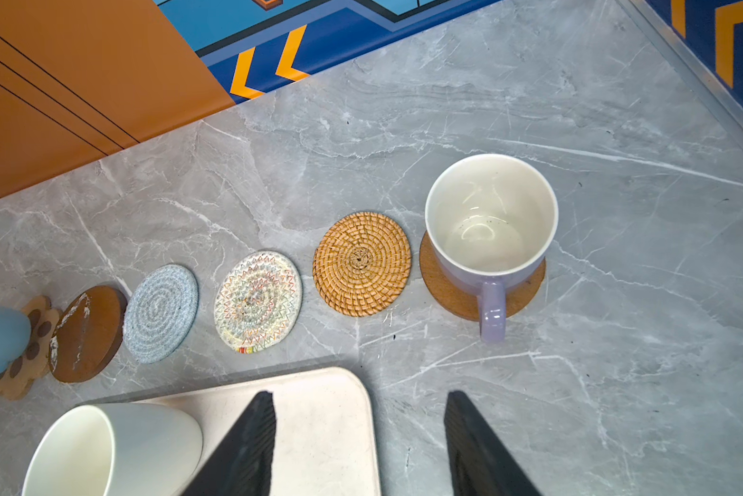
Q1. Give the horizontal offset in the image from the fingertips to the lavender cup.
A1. Right 4.6 inches.

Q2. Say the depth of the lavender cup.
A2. 11.3 inches.

